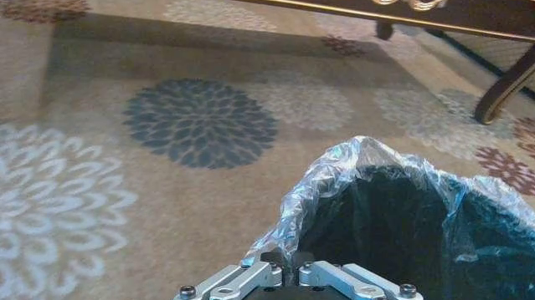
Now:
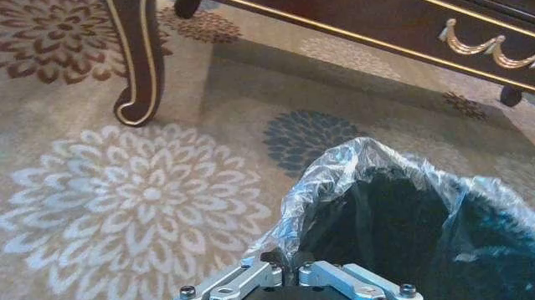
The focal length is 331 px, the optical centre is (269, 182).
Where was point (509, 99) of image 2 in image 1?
[383, 32]
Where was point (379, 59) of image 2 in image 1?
[254, 13]
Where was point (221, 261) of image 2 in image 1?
[78, 265]
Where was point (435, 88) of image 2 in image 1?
[313, 34]
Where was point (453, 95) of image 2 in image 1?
[331, 38]
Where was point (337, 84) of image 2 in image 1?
[208, 46]
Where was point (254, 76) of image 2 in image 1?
[108, 53]
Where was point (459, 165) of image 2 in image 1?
[339, 104]
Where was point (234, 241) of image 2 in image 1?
[93, 239]
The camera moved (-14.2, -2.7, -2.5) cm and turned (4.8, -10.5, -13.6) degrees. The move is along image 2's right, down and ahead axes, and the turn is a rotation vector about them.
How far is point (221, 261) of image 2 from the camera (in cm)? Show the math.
Same point in image 1: (78, 265)
Lens distortion: small
With the camera's turn undone = (78, 265) rotated by (-4.8, 10.5, 13.6) degrees = (133, 249)
Parallax in x = 133 - 221 = -88 px
Pixels from centre = 133 - 269 = -136 px
Depth = (focal length * move right - pixels from centre * move ahead) / parallax = (331 * (-14.2) - (-136) * (-2.5)) / (-88) = (-4700.2 - 340) / (-88) = -5040.2 / (-88) = 57.3 cm
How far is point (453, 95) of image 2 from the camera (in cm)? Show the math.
Same point in image 1: (331, 38)
Lens distortion: small
With the camera's turn undone = (331, 38) rotated by (-4.8, 10.5, 13.6) degrees = (424, 88)
Parallax in x = 424 - 453 = -29 px
Pixels from centre = 424 - 269 = 155 px
Depth = (focal length * move right - pixels from centre * move ahead) / parallax = (331 * (-14.2) - 155 * (-2.5)) / (-29) = (-4700.2 - (-387.5)) / (-29) = -4312.7 / (-29) = 148.7 cm
